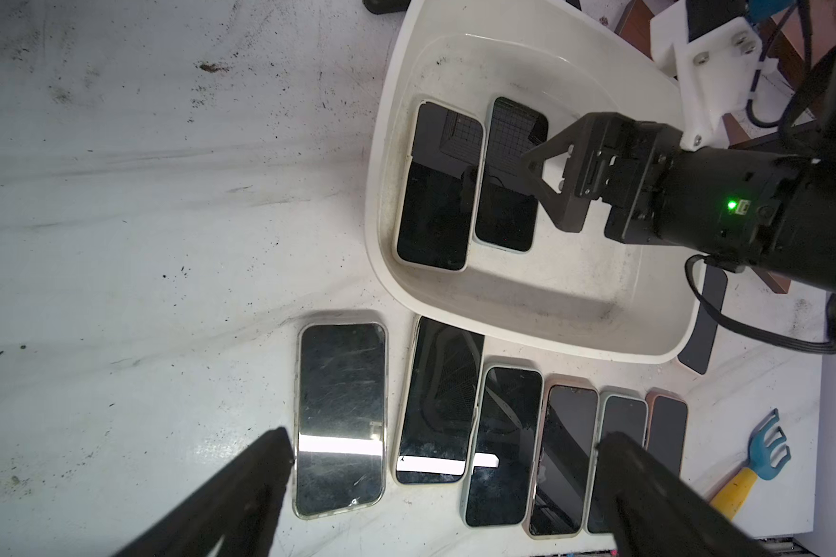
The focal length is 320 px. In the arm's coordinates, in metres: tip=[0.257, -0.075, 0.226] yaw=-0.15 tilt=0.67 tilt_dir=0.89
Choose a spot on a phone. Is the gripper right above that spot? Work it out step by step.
Phone: pixel (438, 409)
Where the gripper would land: (364, 350)
Error right in the image: about 0.070 m
Error up in the image: about -0.056 m
Image right, in the arm's axes = (cos(yaw), sin(yaw)) = (cos(-0.15), sin(-0.15)) = (0.989, -0.149)
Image up, in the arm's axes = (-sin(yaw), cos(yaw)) = (0.149, 0.989)
Move = error right * image right + error up * image up = 0.070 * (0.989, -0.149) + (-0.056) * (0.149, 0.989) = (0.061, -0.066) m
Goal = tip + move = (0.257, -0.075) + (0.061, -0.066) = (0.318, -0.141) m
Length of the move = sqrt(0.061^2 + (-0.066)^2) = 0.090 m
Lined up (within 0.02 m)? 0.090 >= 0.02, so no
